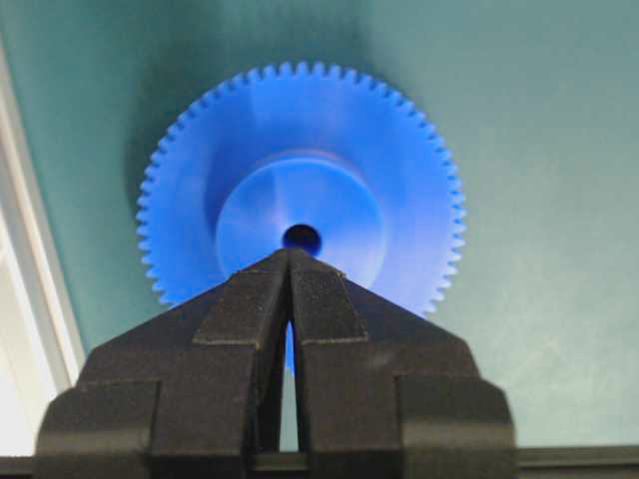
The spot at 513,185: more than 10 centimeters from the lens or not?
Yes.
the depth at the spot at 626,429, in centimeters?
24.5
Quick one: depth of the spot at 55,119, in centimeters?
20.4
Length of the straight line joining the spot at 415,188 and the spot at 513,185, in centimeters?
4.0
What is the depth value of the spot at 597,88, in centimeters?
20.4
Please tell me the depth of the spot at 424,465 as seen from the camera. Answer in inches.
2.9
